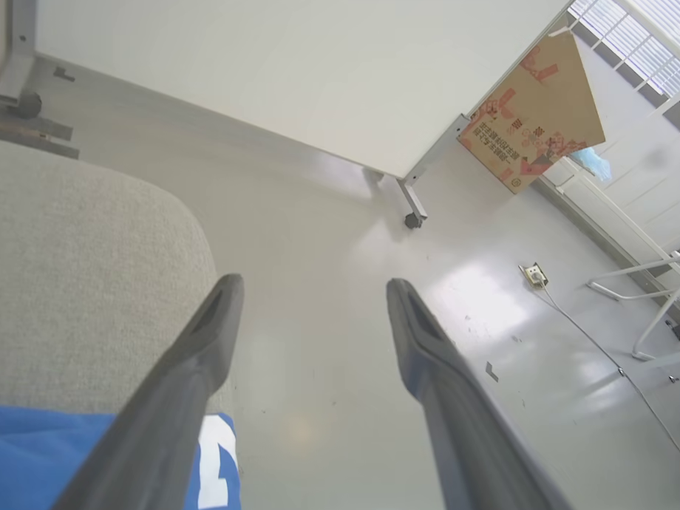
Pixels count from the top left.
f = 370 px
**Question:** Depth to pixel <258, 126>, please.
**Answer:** 1.046 m

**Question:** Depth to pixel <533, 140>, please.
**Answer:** 2.258 m

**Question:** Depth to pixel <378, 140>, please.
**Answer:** 1.216 m

